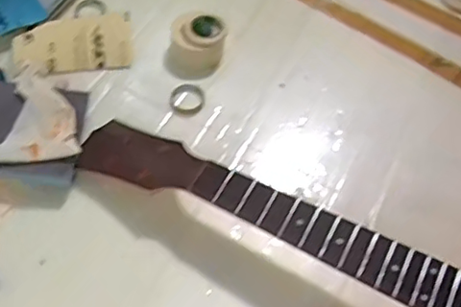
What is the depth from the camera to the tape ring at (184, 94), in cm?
59.6
